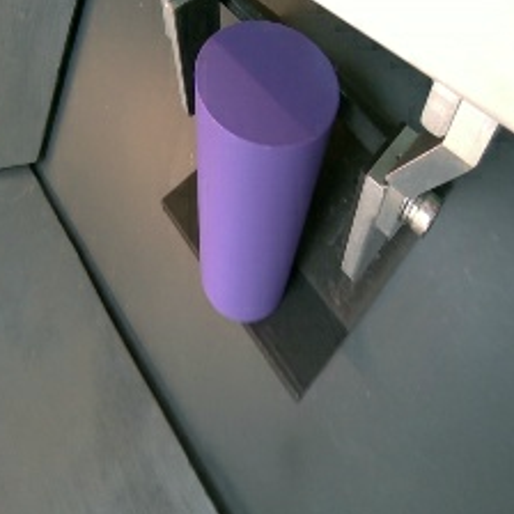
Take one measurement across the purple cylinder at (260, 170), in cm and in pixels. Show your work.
Real size ≈ 4.4 cm
Edges: (198, 170), (317, 170)
Apparent size = 317 - 198 = 119 px
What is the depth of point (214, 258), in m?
0.16
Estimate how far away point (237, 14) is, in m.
0.15
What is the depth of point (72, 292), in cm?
31.4
